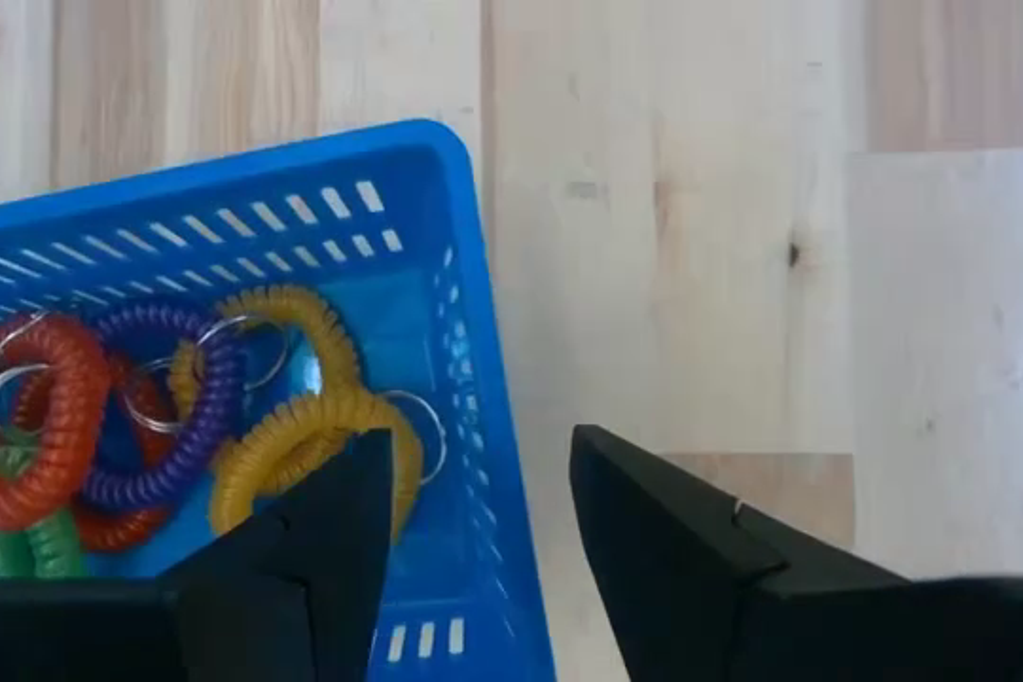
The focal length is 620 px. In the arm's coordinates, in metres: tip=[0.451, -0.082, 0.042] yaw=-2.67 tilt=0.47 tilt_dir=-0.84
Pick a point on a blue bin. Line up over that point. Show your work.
Blue bin: pixel (476, 305)
Going straight down, the gripper lands at: (488, 453)
Error right in the picture: about -0.002 m
Error up in the picture: about 0.026 m
Picture right, in the arm's axes = (cos(yaw), sin(yaw)) = (cos(-2.67), sin(-2.67)) = (-0.891, -0.454)
Picture up, in the arm's axes = (-sin(yaw), cos(yaw)) = (0.454, -0.891)
Move = error right * picture right + error up * picture up = -0.002 * (-0.891, -0.454) + 0.026 * (0.454, -0.891) = (0.014, -0.022) m
Goal = tip + move = (0.451, -0.082) + (0.014, -0.022) = (0.465, -0.104) m
Distance to move = sqrt(0.014^2 + (-0.022)^2) = 0.026 m
Lined up already (within 0.02 m)? 0.026 >= 0.02, so no
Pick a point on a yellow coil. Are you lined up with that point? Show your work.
Yellow coil: pixel (305, 446)
Going straight down, the gripper lands at: (488, 453)
Error right in the picture: about -0.046 m
Error up in the picture: about 0.000 m
Picture right, in the arm's axes = (cos(yaw), sin(yaw)) = (cos(-2.67), sin(-2.67)) = (-0.891, -0.454)
Picture up, in the arm's axes = (-sin(yaw), cos(yaw)) = (0.454, -0.891)
Move = error right * picture right + error up * picture up = -0.046 * (-0.891, -0.454) + 0.000 * (0.454, -0.891) = (0.041, 0.021) m
Goal = tip + move = (0.451, -0.082) + (0.041, 0.021) = (0.492, -0.061) m
Distance to move = sqrt(0.041^2 + 0.021^2) = 0.046 m
Lined up (within 0.02 m)? 0.046 >= 0.02, so no
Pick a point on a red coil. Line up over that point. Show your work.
Red coil: pixel (2, 446)
Going straight down, the gripper lands at: (488, 453)
Error right in the picture: about -0.113 m
Error up in the picture: about 0.000 m
Picture right, in the arm's axes = (cos(yaw), sin(yaw)) = (cos(-2.67), sin(-2.67)) = (-0.891, -0.454)
Picture up, in the arm's axes = (-sin(yaw), cos(yaw)) = (0.454, -0.891)
Move = error right * picture right + error up * picture up = -0.113 * (-0.891, -0.454) + 0.000 * (0.454, -0.891) = (0.101, 0.051) m
Goal = tip + move = (0.451, -0.082) + (0.101, 0.051) = (0.552, -0.031) m
Distance to move = sqrt(0.101^2 + 0.051^2) = 0.113 m
Lined up already (within 0.02 m)? 0.113 >= 0.02, so no
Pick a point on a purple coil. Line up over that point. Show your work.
Purple coil: pixel (184, 406)
Going straight down, the gripper lands at: (488, 453)
Error right in the picture: about -0.077 m
Error up in the picture: about 0.009 m
Picture right, in the arm's axes = (cos(yaw), sin(yaw)) = (cos(-2.67), sin(-2.67)) = (-0.891, -0.454)
Picture up, in the arm's axes = (-sin(yaw), cos(yaw)) = (0.454, -0.891)
Move = error right * picture right + error up * picture up = -0.077 * (-0.891, -0.454) + 0.009 * (0.454, -0.891) = (0.073, 0.027) m
Goal = tip + move = (0.451, -0.082) + (0.073, 0.027) = (0.524, -0.055) m
Distance to move = sqrt(0.073^2 + 0.027^2) = 0.078 m
Lined up already (within 0.02 m)? 0.078 >= 0.02, so no
